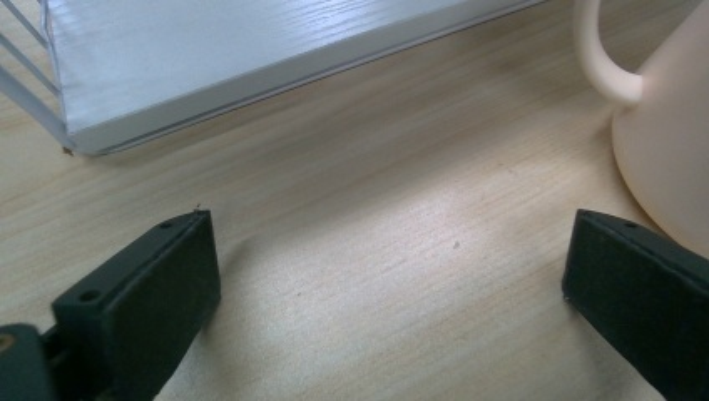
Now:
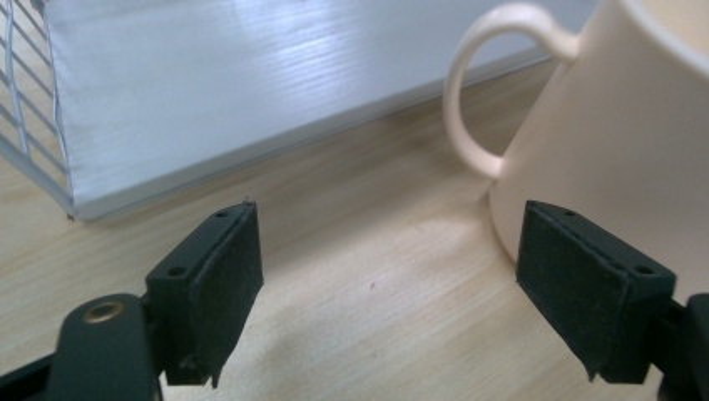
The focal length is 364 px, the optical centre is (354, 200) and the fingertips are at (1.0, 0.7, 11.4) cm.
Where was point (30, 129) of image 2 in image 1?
[20, 45]
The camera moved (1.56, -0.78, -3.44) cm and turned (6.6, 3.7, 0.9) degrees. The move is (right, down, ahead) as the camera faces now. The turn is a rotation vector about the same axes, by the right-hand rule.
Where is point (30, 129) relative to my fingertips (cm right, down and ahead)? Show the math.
Match in image 1: (20, 45)
Lens distortion: small
Corrected for the turn = (20, 45) rotated by (-6.6, -3.7, -0.9) degrees = (-13, 90)
Shift in x = -13 - 30 = -43 px
Pixels from centre = -13 - 354 = -367 px
Depth = (focal length * move right - pixels from centre * move ahead) / shift = (364 * 1.56 - (-367) * (-3.44)) / (-43) = (567.84 - 1262.48) / (-43) = -694.64 / (-43) = 16.2 cm
Right of the camera ~ -14.6 cm
Down from the camera ~ -3.2 cm
Offset = (right, down, depth) - fingertips = (-14.6, -3.2, 16.2) - (1.0, 0.7, 11.4) = (-15.6, -3.9, 4.8) cm
Between the fingers? no
